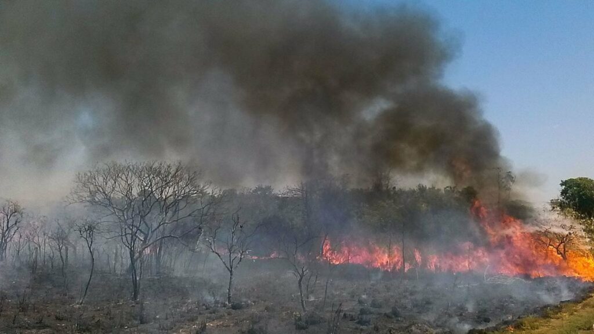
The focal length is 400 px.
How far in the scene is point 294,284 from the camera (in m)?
35.1

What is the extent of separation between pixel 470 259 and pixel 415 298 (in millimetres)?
14748

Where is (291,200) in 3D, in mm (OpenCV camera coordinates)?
(-726, 4394, 52781)

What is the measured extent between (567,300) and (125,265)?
4270 centimetres

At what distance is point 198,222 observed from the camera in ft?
143

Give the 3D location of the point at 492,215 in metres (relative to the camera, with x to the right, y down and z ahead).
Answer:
(17.21, 4.26, 35.22)

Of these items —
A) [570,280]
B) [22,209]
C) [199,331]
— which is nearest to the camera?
[199,331]

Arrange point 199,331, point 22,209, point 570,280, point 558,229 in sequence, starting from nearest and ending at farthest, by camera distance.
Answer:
point 199,331 < point 570,280 < point 558,229 < point 22,209

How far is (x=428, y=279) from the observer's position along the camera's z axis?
125ft

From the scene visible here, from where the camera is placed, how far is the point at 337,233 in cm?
4822

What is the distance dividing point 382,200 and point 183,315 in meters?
32.3

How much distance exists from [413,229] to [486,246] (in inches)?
359

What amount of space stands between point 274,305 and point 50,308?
38.8 ft

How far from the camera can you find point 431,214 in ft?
142

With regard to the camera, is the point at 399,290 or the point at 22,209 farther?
the point at 22,209

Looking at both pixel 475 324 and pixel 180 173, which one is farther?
pixel 180 173

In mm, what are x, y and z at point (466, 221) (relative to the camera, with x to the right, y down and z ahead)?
(16355, 5302, 38750)

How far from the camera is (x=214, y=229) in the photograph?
4559 cm

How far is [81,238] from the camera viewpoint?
159 feet

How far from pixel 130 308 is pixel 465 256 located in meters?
30.4

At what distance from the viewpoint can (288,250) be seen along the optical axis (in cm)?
4425

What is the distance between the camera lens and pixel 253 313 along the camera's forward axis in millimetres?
20156

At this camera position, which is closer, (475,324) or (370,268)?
(475,324)
